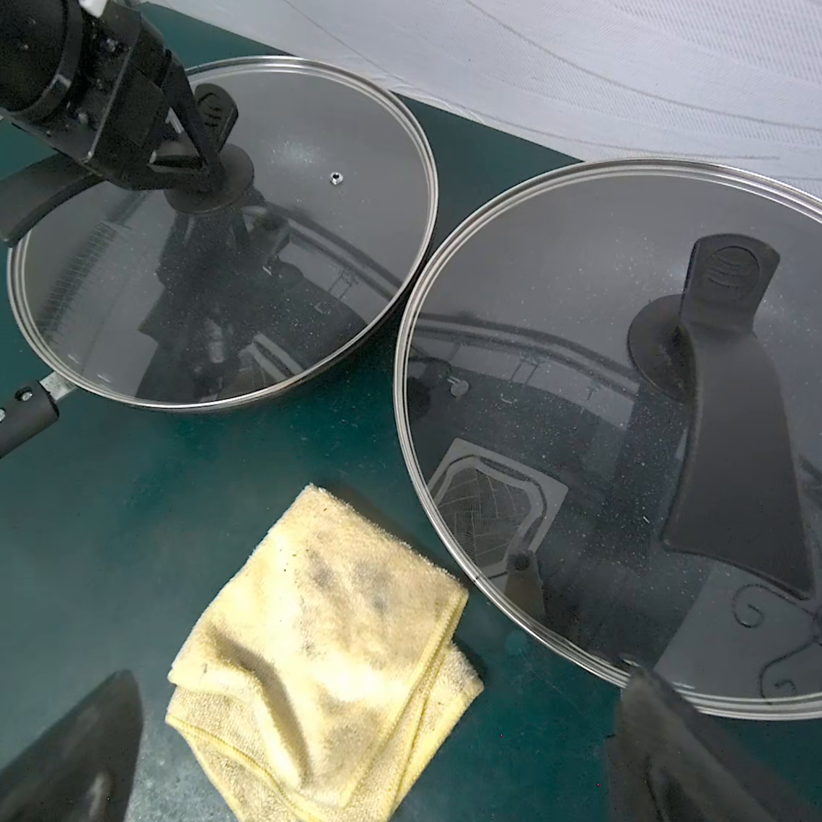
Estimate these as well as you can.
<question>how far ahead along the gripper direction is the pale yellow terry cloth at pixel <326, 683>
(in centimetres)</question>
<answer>About 13.6 cm along the axis.</answer>
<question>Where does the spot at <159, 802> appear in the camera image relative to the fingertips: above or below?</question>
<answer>The spot at <159, 802> appears below the fingertips in the camera image.</answer>
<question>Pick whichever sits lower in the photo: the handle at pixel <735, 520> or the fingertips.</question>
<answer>The fingertips are lower in the photo.</answer>
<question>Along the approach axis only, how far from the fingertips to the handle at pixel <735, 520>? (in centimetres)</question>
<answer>6.6 cm or so.</answer>
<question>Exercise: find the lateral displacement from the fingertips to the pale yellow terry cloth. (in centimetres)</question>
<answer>About 2.6 cm left, I think.</answer>
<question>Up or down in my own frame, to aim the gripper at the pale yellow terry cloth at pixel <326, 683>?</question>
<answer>Move the gripper down.</answer>
